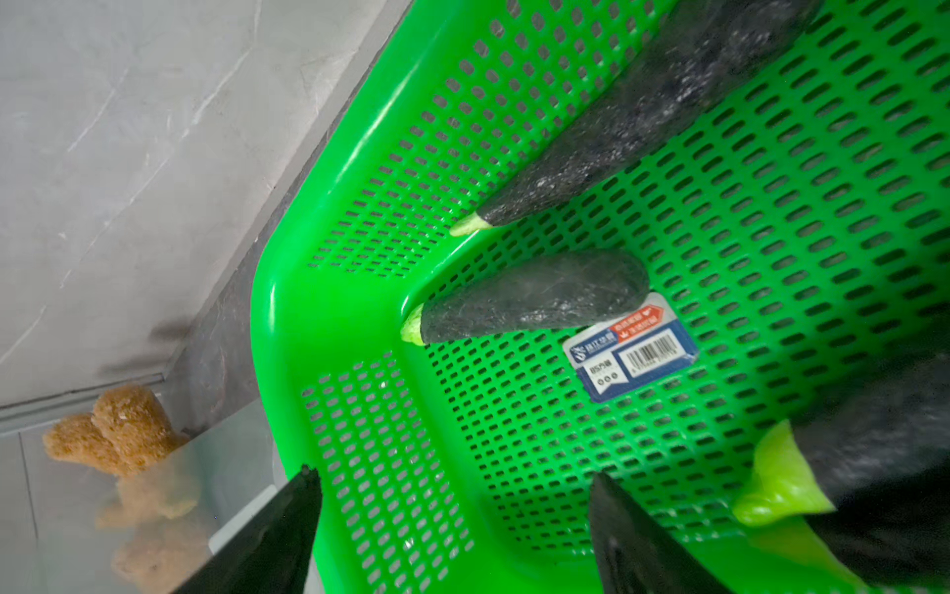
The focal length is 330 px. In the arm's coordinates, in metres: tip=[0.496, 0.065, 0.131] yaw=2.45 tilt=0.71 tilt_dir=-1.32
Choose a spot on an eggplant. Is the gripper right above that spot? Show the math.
Eggplant: at (582, 287)
Spot straight below the gripper: (573, 383)
Gap right in the picture ≈ 0.012 m
Gap up in the picture ≈ 0.051 m
Picture right, in the arm's axes = (cos(yaw), sin(yaw)) = (cos(2.45), sin(2.45)) = (-0.770, 0.638)
Picture up, in the arm's axes = (-sin(yaw), cos(yaw)) = (-0.638, -0.770)
Move = gap right × picture right + gap up × picture up = 0.012 × (-0.770, 0.638) + 0.051 × (-0.638, -0.770) = (-0.042, -0.032) m
Target = tip + move = (0.496, 0.065) + (-0.042, -0.032) = (0.454, 0.033) m
Distance to move = √((-0.042)² + (-0.032)²) = 0.053 m
Lined up (within 0.02 m)? 0.053 ≥ 0.02, so no
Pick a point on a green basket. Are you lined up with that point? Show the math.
Green basket: at (783, 221)
Spot straight below the gripper: (573, 383)
Gap right in the picture ≈ 0.081 m
Gap up in the picture ≈ 0.078 m
Picture right, in the arm's axes = (cos(yaw), sin(yaw)) = (cos(2.45), sin(2.45)) = (-0.770, 0.638)
Picture up, in the arm's axes = (-sin(yaw), cos(yaw)) = (-0.638, -0.770)
Move = gap right × picture right + gap up × picture up = 0.081 × (-0.770, 0.638) + 0.078 × (-0.638, -0.770) = (-0.112, -0.008) m
Target = tip + move = (0.496, 0.065) + (-0.112, -0.008) = (0.384, 0.057) m
Distance to move = √((-0.112)² + (-0.008)²) = 0.112 m
Lined up (within 0.02 m)? 0.112 ≥ 0.02, so no
